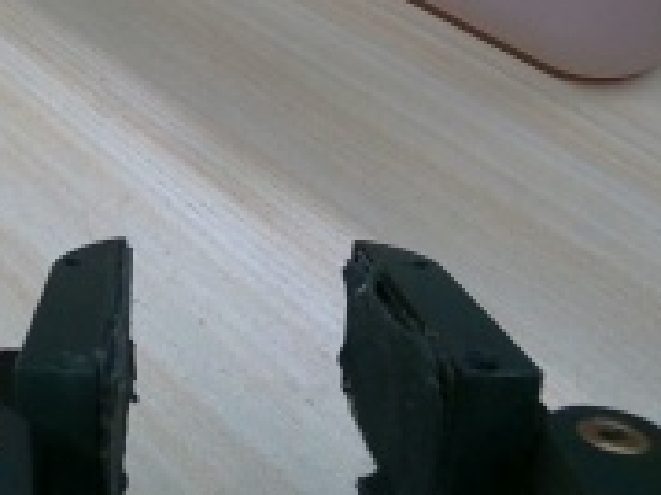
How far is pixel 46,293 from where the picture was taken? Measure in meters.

0.085

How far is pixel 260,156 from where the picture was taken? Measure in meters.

0.190

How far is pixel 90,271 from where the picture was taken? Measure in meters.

0.091

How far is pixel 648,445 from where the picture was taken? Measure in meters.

0.075

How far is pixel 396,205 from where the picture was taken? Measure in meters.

0.186

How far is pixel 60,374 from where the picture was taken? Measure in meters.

0.071

